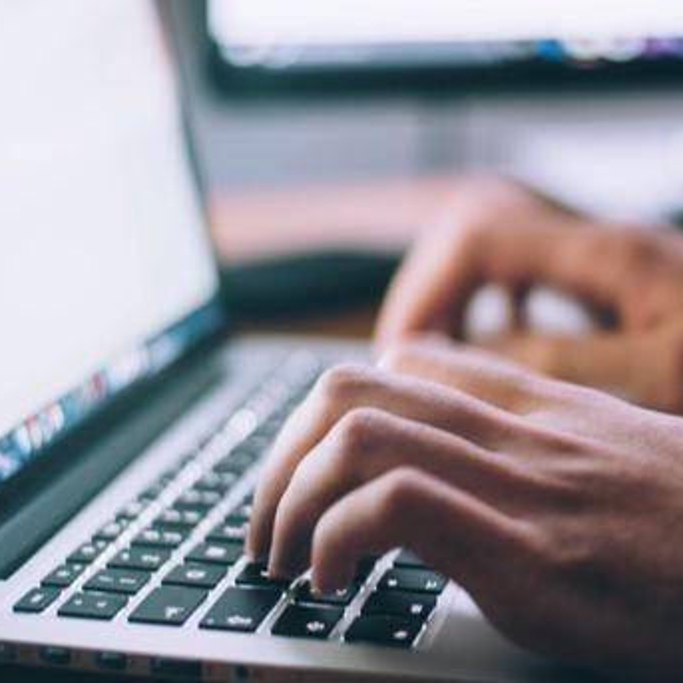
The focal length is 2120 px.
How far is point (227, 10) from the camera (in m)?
0.899
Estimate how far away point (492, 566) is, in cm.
53.9
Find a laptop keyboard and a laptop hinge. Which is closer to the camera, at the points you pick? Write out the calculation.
Laptop keyboard: pixel (210, 560), depth ~ 59.5 cm
Laptop hinge: pixel (86, 476), depth ~ 65.7 cm
Compare the depths: 59.5 < 65.7
Closer: laptop keyboard
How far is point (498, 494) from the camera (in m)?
0.556
